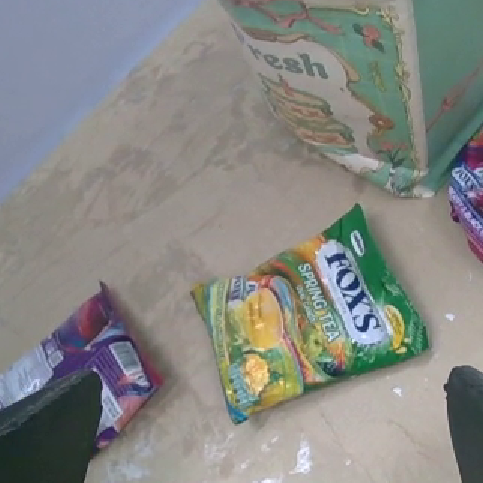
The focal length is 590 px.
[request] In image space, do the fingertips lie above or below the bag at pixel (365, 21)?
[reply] The fingertips appear below the bag at pixel (365, 21) in the photo.
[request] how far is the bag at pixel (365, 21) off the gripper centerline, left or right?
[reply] 1.8 inches to the right or so.
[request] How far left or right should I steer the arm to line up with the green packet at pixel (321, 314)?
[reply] Estimate: 0.9 inches to the right.
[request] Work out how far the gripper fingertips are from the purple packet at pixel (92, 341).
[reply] The fingertips are 15.1 inches from the purple packet at pixel (92, 341).
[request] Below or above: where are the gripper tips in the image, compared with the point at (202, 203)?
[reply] In the image, the gripper tips are below the point at (202, 203).
